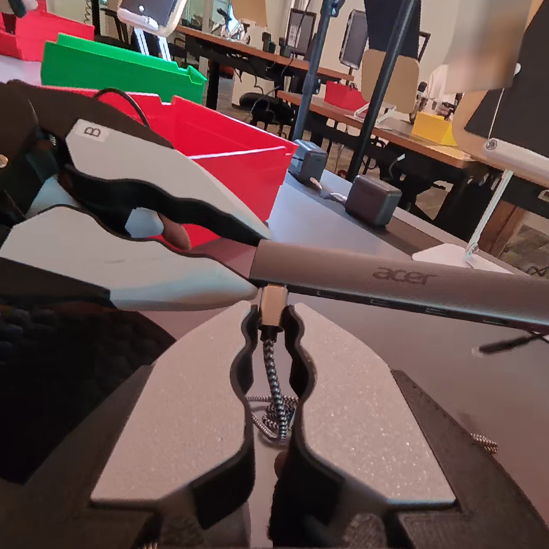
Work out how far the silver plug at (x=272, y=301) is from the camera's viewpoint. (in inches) 5.4 inches
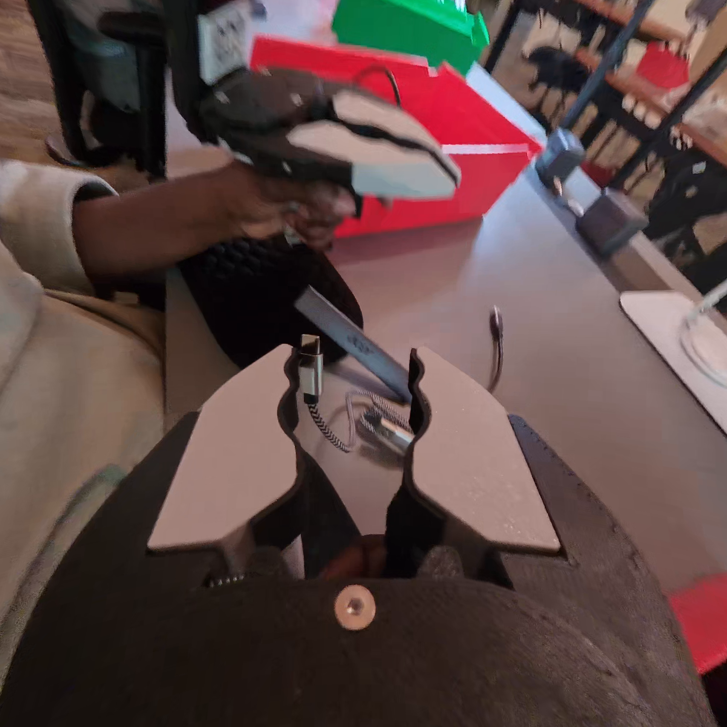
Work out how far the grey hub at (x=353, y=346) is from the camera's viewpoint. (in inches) 10.7 inches
